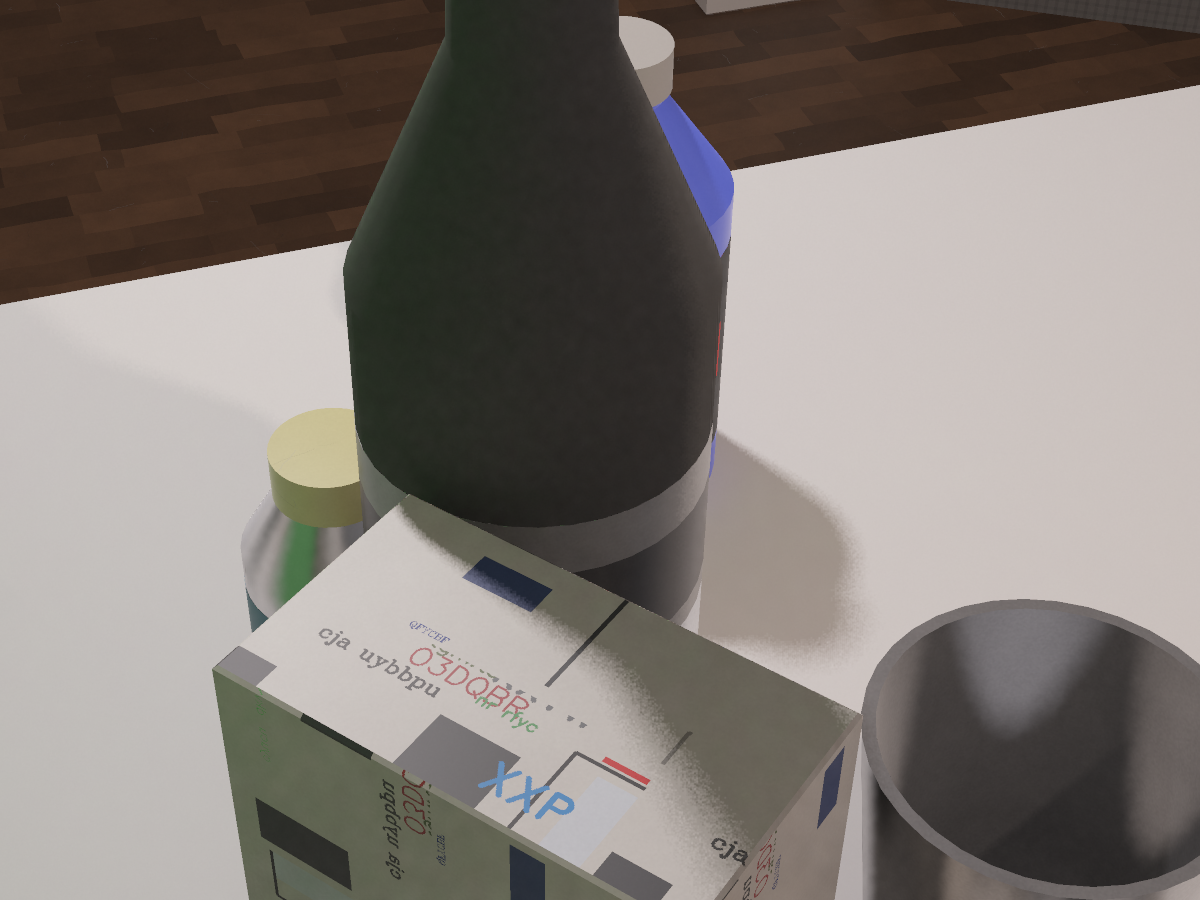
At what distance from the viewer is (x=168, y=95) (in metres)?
2.394

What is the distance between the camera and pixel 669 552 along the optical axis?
416 millimetres

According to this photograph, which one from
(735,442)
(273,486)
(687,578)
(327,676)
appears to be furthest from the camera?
(735,442)

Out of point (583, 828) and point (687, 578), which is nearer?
point (583, 828)

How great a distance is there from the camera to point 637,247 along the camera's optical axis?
36.9 cm

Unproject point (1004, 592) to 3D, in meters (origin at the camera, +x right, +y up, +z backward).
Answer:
(0.121, -0.043, -0.595)

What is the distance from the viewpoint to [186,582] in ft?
1.941

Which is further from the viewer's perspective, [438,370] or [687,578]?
[687,578]

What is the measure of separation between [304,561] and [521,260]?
14.9 centimetres

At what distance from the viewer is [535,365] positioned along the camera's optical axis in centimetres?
36.8

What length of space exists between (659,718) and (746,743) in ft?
0.052

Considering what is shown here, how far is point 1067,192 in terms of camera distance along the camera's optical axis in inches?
29.90

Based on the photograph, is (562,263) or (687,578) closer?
(562,263)

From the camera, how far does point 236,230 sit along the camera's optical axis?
218.2cm

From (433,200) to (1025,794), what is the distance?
0.676 feet

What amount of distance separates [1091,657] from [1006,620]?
21 mm

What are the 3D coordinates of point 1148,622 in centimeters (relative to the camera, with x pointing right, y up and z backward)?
(16.2, -5.1, -58.6)

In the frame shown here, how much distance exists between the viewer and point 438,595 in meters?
0.367

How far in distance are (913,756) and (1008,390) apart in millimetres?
247

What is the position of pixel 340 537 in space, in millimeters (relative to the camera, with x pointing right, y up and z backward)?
(-63, -21, -484)

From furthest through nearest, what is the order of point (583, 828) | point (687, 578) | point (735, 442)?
point (735, 442) → point (687, 578) → point (583, 828)

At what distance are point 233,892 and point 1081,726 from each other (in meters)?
0.217

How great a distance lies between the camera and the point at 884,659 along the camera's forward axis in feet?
1.383
